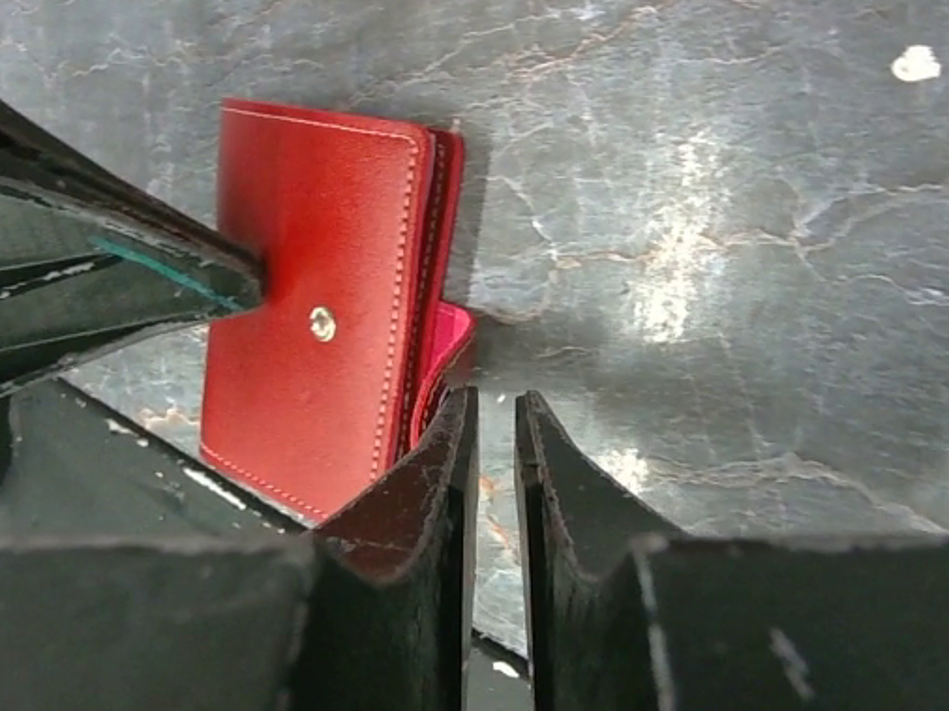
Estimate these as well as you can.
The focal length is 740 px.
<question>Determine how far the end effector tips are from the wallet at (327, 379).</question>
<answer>5.7 cm.</answer>
